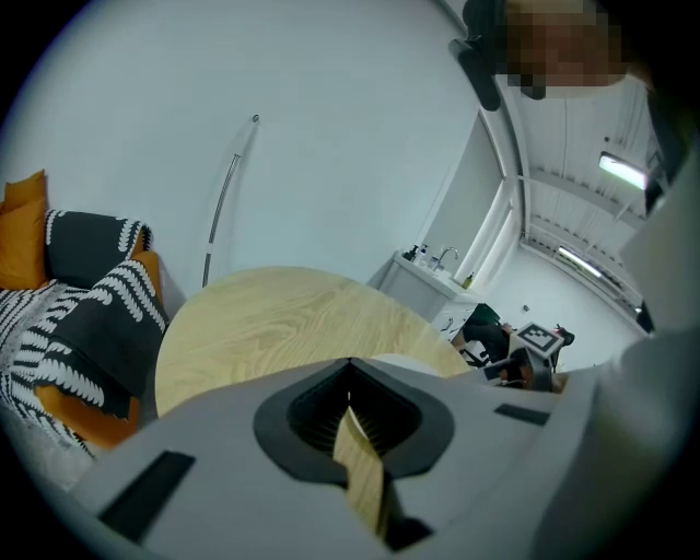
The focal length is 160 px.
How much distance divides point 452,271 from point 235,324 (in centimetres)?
248.1

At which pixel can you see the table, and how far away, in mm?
[263,317], 247 mm

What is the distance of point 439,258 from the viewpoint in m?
1.310

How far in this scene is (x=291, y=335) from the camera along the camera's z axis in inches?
9.51

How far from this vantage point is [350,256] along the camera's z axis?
0.959 metres

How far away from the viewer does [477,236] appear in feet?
6.694

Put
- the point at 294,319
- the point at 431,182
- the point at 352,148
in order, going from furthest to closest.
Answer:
the point at 431,182 > the point at 352,148 > the point at 294,319

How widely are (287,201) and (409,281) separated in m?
0.837

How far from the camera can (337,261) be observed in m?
0.935

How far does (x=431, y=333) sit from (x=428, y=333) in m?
0.013

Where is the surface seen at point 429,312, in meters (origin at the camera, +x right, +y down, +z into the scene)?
(0.457, 0.188, 0.908)

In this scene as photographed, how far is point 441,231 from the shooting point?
1.434m

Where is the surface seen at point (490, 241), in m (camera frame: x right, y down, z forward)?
(2.064, -0.582, 1.993)

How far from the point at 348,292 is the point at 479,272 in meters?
3.322

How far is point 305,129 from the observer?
51.8 cm

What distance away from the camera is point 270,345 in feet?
0.681

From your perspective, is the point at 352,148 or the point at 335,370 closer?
the point at 335,370

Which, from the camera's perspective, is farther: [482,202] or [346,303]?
[482,202]
